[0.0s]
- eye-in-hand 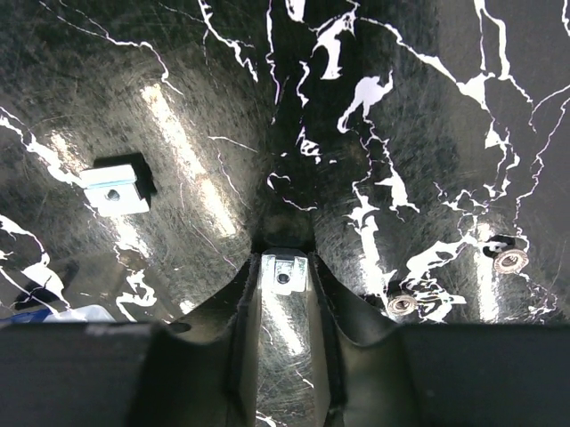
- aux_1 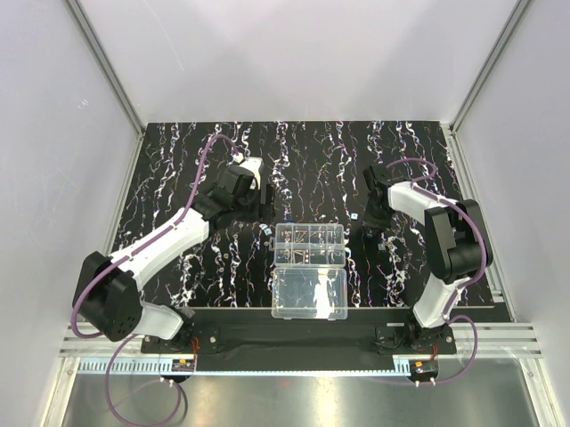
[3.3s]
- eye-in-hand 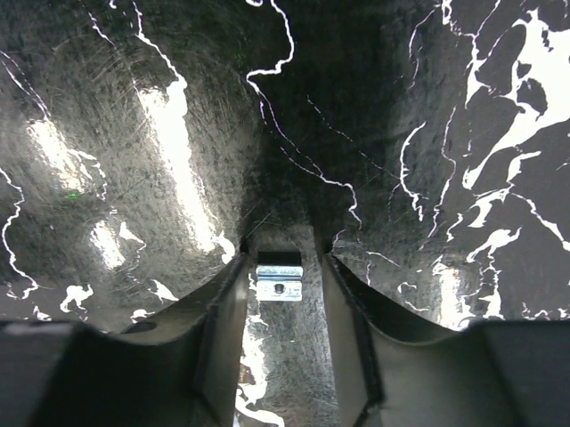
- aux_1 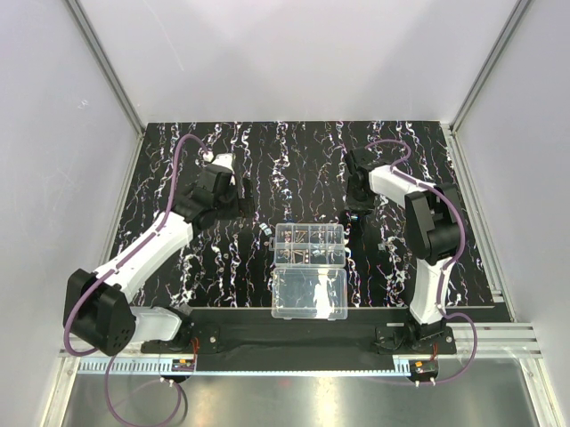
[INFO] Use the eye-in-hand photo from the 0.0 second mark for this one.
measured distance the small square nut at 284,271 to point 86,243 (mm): 84
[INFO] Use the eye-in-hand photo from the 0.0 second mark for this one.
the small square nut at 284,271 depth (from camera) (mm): 147
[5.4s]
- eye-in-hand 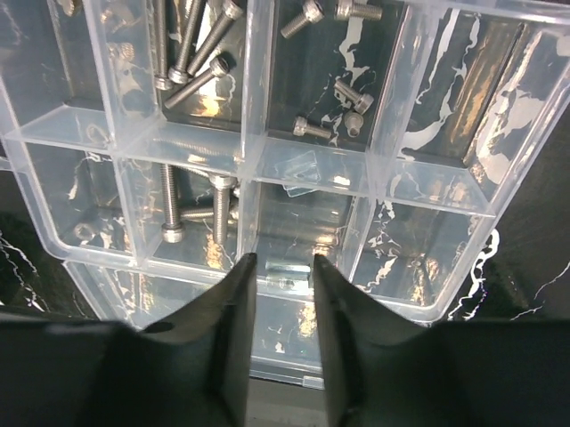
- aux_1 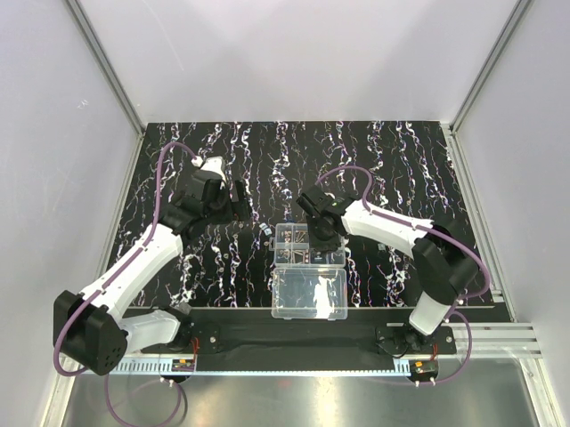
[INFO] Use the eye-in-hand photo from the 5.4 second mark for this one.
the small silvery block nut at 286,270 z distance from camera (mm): 188
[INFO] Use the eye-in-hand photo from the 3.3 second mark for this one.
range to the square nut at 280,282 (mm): 148
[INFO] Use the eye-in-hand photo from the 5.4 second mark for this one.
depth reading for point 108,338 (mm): 34
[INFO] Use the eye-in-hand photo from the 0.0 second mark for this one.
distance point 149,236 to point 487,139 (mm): 134
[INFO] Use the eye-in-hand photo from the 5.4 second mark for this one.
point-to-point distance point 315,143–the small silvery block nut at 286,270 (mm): 69
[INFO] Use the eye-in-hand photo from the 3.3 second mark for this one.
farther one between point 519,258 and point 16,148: point 519,258
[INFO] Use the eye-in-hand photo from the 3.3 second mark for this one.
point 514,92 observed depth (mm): 115
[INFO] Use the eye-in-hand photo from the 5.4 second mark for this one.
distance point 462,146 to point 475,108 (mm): 18
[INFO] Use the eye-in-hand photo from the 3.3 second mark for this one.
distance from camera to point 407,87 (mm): 115
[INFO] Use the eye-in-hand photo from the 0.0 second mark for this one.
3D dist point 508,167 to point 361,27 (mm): 74
